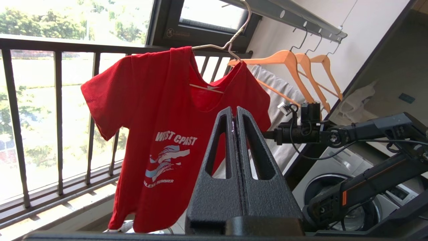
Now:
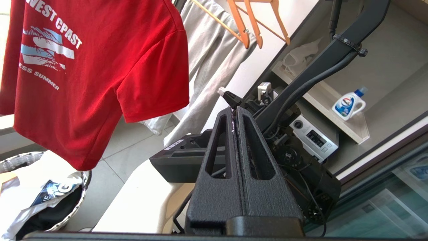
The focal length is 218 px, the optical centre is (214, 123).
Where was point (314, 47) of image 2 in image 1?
[370, 90]
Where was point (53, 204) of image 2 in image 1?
out of view
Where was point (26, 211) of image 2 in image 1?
out of view
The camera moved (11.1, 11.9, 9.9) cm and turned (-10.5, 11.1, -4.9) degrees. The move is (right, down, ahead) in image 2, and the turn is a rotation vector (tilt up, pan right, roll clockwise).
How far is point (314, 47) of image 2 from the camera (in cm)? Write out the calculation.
Same point in image 1: (370, 90)
Lens distortion: small
Corrected for the turn = (370, 90) rotated by (10.5, -11.1, 4.9) degrees = (321, 65)
Shift in y = 65 - 47 = 18 px
Pixels from centre = 65 - 123 = -58 px
Depth = (focal length · move down - pixels from centre · move ahead) / shift = (218 · 11.9 - (-58) · 9.9) / 18 = (2594.2 - (-574.2)) / 18 = 3168.4 / 18 = 176.0 cm
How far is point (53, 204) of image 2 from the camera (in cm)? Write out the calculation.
Same point in image 1: out of view, so can't triangulate
Estimated depth ≈ 85.9 cm
